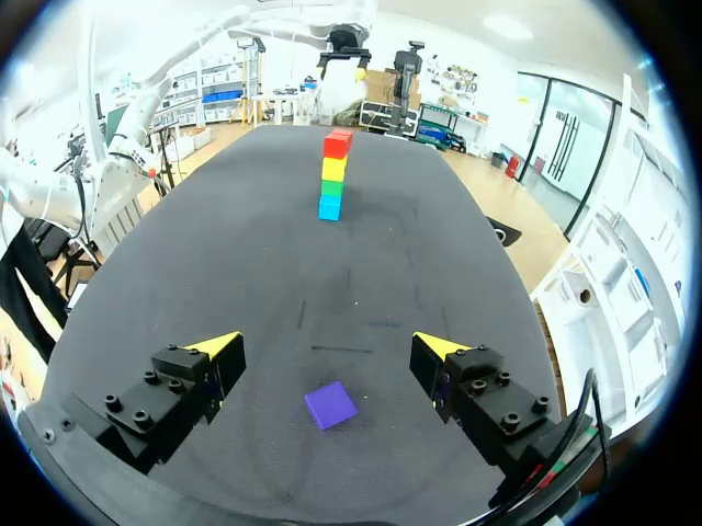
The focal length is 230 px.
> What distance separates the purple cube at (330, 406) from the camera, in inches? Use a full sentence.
The purple cube at (330, 406) has a depth from the camera of 5.6 in.
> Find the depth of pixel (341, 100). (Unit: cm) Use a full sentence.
Pixel (341, 100) appears at a camera distance of 358.0 cm.
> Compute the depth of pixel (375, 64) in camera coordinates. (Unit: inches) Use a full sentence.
The depth of pixel (375, 64) is 121.7 in.
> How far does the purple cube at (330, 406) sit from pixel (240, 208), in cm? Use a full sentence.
The distance from pixel (240, 208) to the purple cube at (330, 406) is 32.2 cm.
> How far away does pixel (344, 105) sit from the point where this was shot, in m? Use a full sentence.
Looking through the camera, pixel (344, 105) is about 3.646 m away.
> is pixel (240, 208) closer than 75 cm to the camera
Yep.
